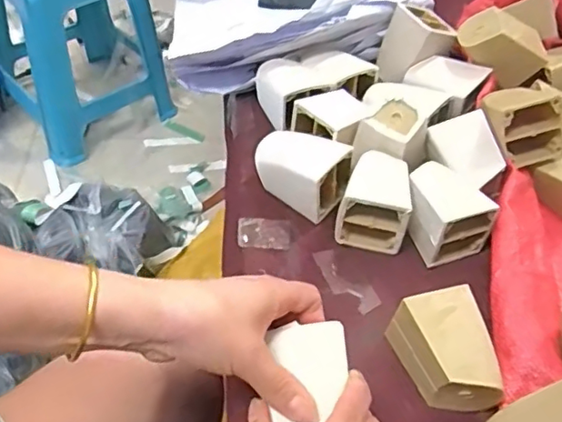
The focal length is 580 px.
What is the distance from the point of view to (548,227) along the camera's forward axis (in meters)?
0.527

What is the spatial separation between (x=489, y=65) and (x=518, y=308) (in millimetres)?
276

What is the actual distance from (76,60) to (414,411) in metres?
1.623

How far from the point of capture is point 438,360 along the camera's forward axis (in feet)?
1.294

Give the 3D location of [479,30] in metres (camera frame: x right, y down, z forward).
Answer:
(0.205, -0.187, 0.599)

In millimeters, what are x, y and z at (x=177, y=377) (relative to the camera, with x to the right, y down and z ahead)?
(-93, 150, 522)

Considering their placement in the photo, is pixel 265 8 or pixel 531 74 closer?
pixel 531 74

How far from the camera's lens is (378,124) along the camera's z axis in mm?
525

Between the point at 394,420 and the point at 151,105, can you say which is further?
the point at 151,105

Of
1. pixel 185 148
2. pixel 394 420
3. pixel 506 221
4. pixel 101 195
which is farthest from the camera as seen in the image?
pixel 185 148

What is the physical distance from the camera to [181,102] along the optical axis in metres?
1.749

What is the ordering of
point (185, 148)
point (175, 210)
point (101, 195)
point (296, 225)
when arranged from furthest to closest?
point (185, 148) → point (175, 210) → point (101, 195) → point (296, 225)

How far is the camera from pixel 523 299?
44.1cm

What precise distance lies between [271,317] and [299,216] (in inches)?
7.13

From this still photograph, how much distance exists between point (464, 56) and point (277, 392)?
17.22 inches

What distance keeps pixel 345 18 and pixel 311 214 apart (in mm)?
222

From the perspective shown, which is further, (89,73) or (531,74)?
(89,73)

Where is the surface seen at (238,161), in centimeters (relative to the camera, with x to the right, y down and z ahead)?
(-4.2, -4.9, 57.0)

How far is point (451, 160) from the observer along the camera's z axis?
1.730ft

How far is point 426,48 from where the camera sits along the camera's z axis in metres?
0.612

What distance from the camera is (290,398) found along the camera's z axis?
35.2cm

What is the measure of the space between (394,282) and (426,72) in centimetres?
24.6

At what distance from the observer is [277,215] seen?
53.3 cm
